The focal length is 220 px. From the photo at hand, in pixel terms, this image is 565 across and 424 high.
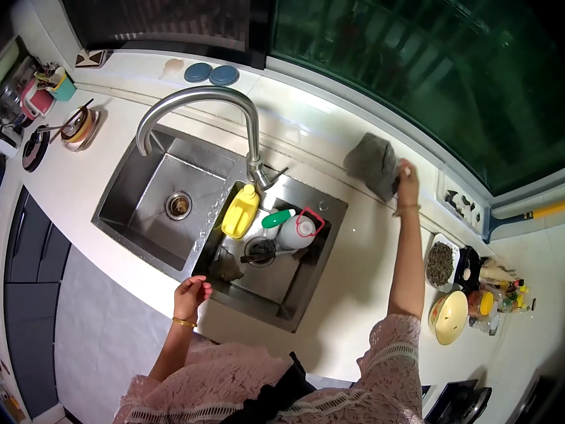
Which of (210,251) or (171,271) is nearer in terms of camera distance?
(171,271)

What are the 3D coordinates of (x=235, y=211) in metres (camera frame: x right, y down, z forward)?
(-0.129, -0.002, 0.584)

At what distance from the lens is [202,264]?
0.730m

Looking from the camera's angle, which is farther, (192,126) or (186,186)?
(186,186)

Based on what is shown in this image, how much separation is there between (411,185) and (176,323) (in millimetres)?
554

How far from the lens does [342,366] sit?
515mm

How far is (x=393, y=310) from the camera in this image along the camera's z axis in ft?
1.113

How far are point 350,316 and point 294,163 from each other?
495 millimetres

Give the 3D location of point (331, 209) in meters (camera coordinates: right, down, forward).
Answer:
(0.150, -0.007, 0.653)

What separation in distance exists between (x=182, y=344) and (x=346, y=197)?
0.596 meters

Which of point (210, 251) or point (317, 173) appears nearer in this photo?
point (317, 173)

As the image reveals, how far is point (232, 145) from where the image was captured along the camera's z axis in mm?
640

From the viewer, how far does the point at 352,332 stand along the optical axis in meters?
0.548

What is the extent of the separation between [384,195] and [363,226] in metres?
0.213

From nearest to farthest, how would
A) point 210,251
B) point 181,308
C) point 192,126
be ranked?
point 181,308 → point 192,126 → point 210,251

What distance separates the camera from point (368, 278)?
60.6 cm

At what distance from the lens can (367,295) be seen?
0.591 m

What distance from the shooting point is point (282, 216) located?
0.585 metres

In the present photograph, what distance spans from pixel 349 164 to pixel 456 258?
67.4cm

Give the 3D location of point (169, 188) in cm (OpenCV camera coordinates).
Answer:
(-48.1, -10.3, 83.2)

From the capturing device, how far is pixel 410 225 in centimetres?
37.9

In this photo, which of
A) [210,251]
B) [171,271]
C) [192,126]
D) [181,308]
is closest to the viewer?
[181,308]

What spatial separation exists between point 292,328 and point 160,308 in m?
0.386
